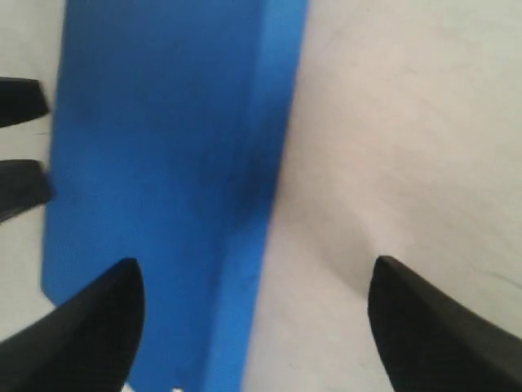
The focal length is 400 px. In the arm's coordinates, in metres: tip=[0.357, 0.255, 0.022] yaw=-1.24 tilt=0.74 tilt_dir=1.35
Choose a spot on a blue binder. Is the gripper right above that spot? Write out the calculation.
Blue binder: pixel (156, 163)
Going straight down, the gripper lands at: (306, 270)
Gap right in the image ≈ -0.070 m
Gap up in the image ≈ 0.038 m
Image right, in the arm's axes = (cos(yaw), sin(yaw)) = (cos(-1.24), sin(-1.24)) = (0.325, -0.946)
Image up, in the arm's axes = (-sin(yaw), cos(yaw)) = (0.946, 0.325)
Move = gap right × image right + gap up × image up = -0.070 × (0.325, -0.946) + 0.038 × (0.946, 0.325) = (0.013, 0.079) m
New position = tip + move = (0.357, 0.255) + (0.013, 0.079) = (0.370, 0.334) m
Length of the move = √(0.013² + 0.079²) = 0.080 m
Lined up (within 0.02 m)? 0.080 ≥ 0.02, so no
